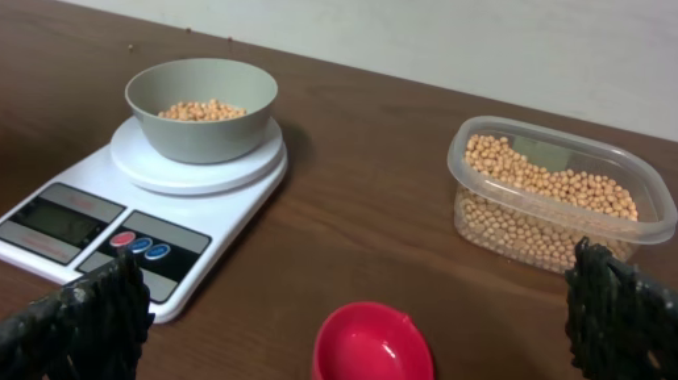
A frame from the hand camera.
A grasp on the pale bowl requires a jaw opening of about 0.097 m.
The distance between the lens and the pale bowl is 0.308 m.
